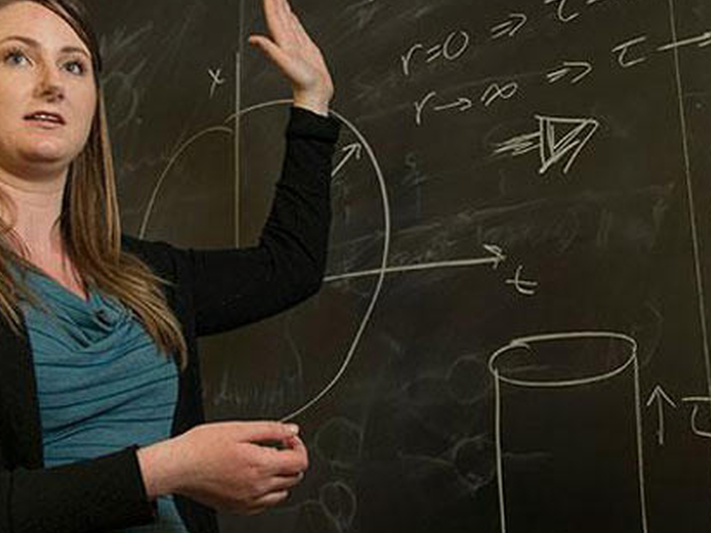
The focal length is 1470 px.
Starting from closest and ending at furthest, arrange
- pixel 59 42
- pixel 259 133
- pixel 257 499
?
pixel 257 499
pixel 59 42
pixel 259 133

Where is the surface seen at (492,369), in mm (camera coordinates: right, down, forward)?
(209, 157, 2226)

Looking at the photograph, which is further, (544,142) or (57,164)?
(544,142)

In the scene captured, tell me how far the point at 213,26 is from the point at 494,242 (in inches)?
30.6

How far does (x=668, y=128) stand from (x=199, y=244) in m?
0.91

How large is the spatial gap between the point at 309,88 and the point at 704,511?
800mm

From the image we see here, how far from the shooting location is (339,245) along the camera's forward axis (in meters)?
2.45

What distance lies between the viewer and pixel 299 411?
245cm

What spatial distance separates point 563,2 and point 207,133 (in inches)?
28.7

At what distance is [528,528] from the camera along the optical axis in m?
2.14

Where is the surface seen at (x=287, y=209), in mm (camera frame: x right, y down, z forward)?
(-95, -80, 2056)

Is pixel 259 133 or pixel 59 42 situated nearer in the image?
pixel 59 42

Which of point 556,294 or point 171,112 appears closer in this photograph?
point 556,294

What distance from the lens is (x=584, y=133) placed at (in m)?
2.21

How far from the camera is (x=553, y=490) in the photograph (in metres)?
2.13

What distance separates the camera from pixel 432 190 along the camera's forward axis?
2352mm

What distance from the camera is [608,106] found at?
2.20 meters

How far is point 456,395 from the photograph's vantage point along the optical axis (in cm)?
226

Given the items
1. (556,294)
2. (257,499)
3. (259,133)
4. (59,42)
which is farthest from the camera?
(259,133)

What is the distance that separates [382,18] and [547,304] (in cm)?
61

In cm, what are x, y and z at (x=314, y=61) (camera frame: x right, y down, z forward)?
(-6, -29, 206)

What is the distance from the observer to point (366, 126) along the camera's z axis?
246 cm

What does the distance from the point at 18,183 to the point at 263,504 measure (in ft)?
1.65
